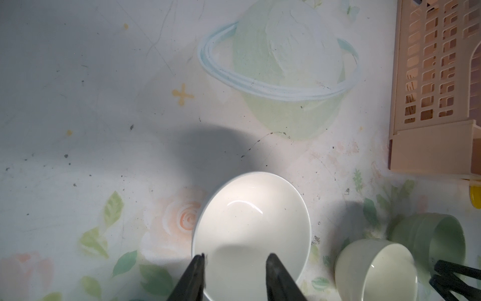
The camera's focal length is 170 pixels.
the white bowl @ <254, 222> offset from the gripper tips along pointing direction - 9 cm
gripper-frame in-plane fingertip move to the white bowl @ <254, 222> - 2 cm right and 7 cm down
